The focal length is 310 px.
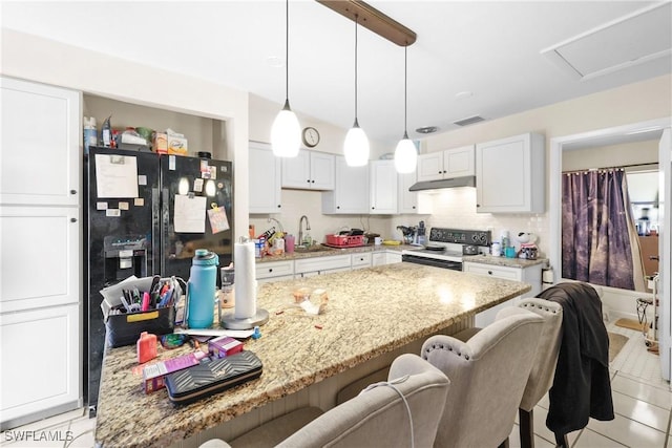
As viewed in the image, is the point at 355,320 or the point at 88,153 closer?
the point at 355,320

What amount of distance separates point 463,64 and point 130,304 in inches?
104

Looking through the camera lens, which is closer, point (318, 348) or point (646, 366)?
point (318, 348)

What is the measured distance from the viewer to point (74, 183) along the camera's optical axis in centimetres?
212

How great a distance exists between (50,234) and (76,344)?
78 cm

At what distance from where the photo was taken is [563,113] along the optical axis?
124 inches

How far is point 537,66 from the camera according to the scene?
7.90ft

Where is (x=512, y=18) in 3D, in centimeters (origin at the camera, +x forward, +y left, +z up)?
(184, -107, 124)

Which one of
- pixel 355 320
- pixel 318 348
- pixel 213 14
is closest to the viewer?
pixel 318 348

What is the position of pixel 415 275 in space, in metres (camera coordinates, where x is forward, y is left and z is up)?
(2.05, -0.53, -0.34)

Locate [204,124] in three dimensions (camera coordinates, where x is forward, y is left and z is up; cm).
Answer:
(322, 139, 105)

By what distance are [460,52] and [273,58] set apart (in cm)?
138

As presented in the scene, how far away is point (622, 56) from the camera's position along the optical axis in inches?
86.8

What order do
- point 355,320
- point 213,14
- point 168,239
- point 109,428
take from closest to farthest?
point 109,428 < point 355,320 < point 213,14 < point 168,239

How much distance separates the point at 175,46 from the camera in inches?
86.6

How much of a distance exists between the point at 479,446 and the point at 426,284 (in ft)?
2.90

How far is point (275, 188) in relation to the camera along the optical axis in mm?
3543

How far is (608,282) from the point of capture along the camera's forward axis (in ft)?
13.5

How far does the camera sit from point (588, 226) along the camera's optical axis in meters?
4.29

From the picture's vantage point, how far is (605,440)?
182 centimetres

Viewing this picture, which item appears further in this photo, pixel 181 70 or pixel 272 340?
pixel 181 70

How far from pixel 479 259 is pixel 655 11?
224 cm

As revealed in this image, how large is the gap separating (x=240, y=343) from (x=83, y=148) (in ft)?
7.09
